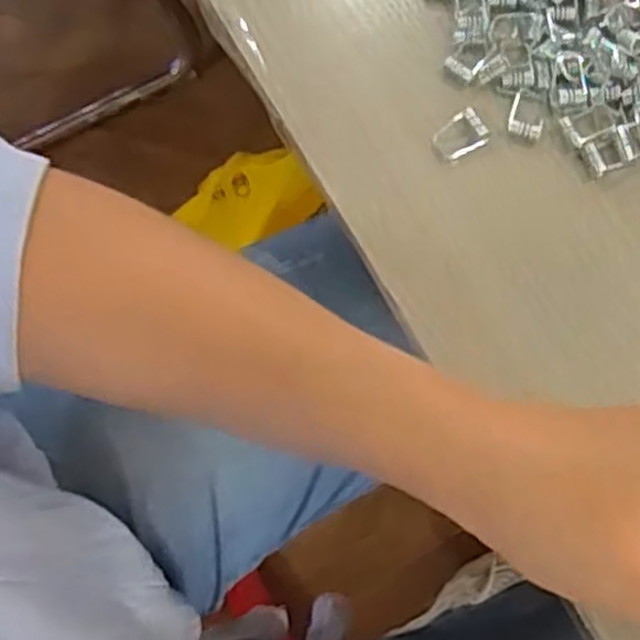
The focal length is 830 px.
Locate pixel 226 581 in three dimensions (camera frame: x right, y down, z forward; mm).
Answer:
(-44, 132, 448)

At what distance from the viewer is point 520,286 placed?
31.7 centimetres

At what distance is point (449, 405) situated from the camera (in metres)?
0.238

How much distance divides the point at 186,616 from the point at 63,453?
0.092m

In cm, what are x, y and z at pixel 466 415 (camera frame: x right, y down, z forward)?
(4.3, 2.7, 23.6)

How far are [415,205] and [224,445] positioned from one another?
144mm

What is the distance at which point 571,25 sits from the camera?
0.337 metres

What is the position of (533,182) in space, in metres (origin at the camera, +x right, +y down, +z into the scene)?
(0.087, -0.056, 0.327)

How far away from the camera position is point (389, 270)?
1.086ft

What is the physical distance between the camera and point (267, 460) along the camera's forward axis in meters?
0.401

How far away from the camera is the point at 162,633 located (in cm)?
36.1

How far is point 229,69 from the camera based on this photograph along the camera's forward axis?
116.1 cm

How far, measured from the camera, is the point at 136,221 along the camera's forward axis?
0.285 meters

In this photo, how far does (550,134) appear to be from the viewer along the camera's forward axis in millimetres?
330
